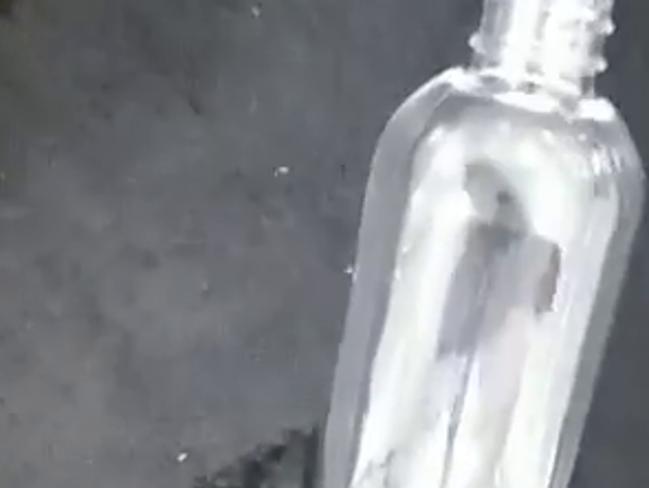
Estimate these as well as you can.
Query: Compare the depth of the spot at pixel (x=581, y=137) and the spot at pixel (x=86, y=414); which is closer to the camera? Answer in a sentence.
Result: Of the spot at pixel (x=581, y=137) and the spot at pixel (x=86, y=414), the one in front from the camera's view is the spot at pixel (x=581, y=137).
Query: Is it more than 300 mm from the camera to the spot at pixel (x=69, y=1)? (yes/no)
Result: No.
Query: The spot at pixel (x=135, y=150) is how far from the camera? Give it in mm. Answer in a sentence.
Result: From where the picture was taken, the spot at pixel (x=135, y=150) is about 178 mm away.
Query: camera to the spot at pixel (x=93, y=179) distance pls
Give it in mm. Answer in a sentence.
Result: The distance from the camera to the spot at pixel (x=93, y=179) is 181 mm.
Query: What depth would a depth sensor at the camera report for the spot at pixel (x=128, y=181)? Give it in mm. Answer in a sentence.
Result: In this image, the depth of the spot at pixel (x=128, y=181) is roughly 180 mm.
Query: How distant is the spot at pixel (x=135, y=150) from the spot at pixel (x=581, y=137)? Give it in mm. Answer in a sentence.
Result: The distance of the spot at pixel (x=581, y=137) from the spot at pixel (x=135, y=150) is about 82 mm.
